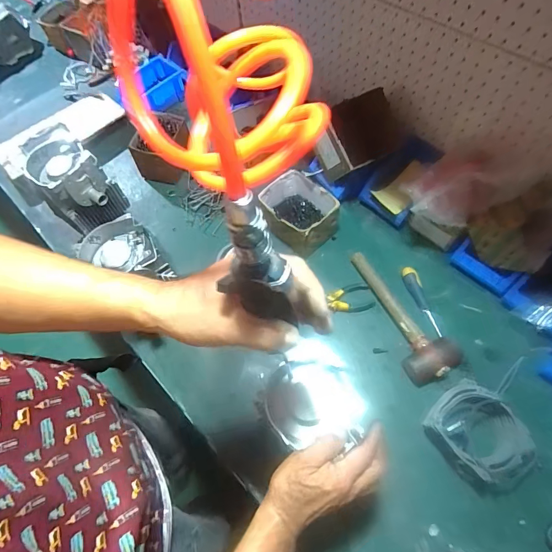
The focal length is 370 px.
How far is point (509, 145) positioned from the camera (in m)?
0.682

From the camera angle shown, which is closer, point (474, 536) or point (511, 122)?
point (474, 536)

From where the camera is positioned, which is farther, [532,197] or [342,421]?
[532,197]

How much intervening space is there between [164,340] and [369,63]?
1.954 feet

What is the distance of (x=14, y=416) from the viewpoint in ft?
0.824

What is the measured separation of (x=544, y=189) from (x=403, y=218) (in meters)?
0.252

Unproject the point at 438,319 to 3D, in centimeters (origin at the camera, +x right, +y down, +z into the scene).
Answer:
(32.2, 8.6, 71.9)

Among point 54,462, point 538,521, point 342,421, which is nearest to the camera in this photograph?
point 54,462

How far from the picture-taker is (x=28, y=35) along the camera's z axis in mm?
1187

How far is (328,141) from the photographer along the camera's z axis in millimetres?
747

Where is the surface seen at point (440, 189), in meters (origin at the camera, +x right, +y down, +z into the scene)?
(0.288, -0.150, 0.634)

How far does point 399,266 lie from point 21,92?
48.64 inches

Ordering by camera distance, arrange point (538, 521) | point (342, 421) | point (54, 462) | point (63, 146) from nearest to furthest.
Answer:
1. point (54, 462)
2. point (342, 421)
3. point (538, 521)
4. point (63, 146)

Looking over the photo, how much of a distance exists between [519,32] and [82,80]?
1.157m

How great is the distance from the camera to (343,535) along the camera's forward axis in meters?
0.576

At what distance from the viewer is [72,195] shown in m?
0.709

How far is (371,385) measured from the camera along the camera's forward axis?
2.267ft

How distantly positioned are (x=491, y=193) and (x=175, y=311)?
1.941ft

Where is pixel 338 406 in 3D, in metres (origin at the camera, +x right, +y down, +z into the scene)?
(0.088, 0.182, 0.510)

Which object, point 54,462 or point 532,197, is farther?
point 532,197

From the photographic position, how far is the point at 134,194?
93.1 centimetres

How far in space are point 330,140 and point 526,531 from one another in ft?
2.421

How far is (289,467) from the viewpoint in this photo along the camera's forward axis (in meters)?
0.414
